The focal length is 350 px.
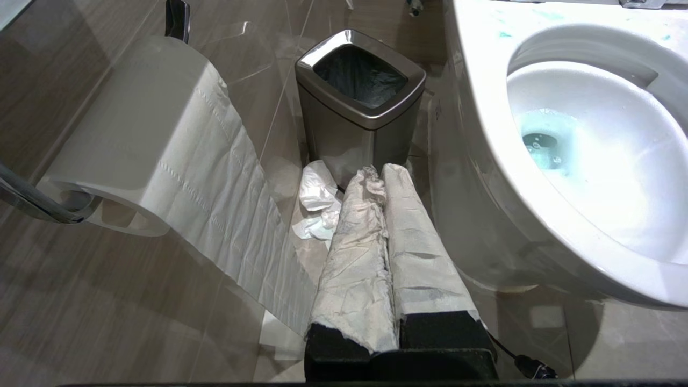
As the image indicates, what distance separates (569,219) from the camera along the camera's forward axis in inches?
14.56

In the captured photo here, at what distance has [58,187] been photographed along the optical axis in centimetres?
15.9

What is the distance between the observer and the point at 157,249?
33.9 cm

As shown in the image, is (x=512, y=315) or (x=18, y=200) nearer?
(x=18, y=200)

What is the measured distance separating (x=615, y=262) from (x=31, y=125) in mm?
485

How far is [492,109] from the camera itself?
17.70 inches

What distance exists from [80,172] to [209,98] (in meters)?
0.085

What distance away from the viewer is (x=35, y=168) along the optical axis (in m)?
0.206

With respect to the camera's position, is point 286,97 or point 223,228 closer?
point 223,228

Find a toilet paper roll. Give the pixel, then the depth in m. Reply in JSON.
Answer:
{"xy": [140, 134], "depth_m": 0.178}

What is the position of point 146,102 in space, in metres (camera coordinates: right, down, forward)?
(-0.107, -0.051, 0.186)

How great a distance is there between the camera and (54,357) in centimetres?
23.5

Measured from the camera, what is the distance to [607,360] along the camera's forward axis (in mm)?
662

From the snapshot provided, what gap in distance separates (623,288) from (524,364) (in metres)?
0.283

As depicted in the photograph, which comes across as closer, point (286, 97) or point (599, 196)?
point (599, 196)

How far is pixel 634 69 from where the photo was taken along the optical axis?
547 mm

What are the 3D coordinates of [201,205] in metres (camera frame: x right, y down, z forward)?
(-0.090, 0.005, 0.216)

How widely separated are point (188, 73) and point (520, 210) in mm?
353

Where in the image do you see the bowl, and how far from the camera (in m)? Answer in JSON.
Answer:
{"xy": [617, 177], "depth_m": 0.552}
